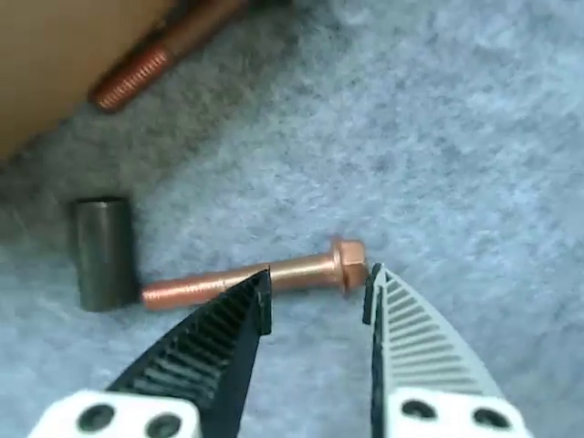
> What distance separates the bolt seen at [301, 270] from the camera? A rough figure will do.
5 in
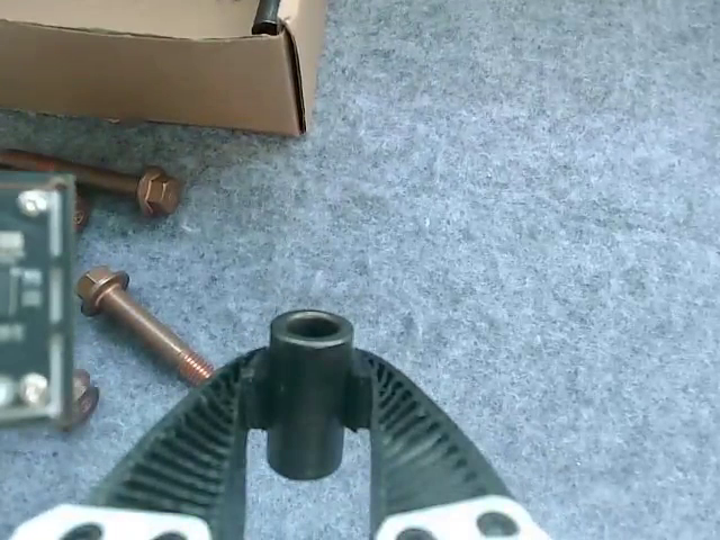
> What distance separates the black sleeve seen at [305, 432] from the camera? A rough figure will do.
4 in
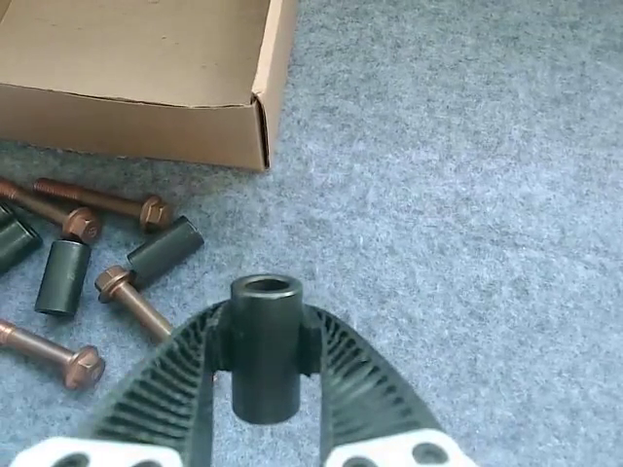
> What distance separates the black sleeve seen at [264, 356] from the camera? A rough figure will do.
4 in
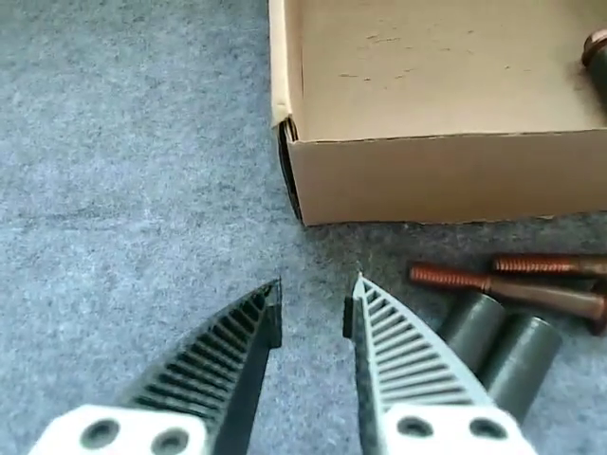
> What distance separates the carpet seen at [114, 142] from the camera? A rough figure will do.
8 in
